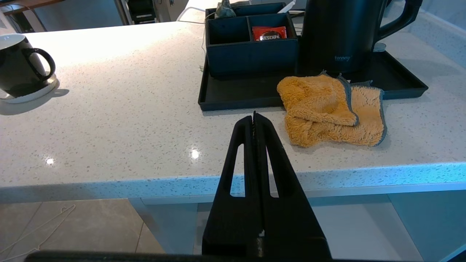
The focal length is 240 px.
Question: The yellow cloth at (329, 109) width? [mm] Roughly is fine. Format: JSON
Answer: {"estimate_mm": 135}

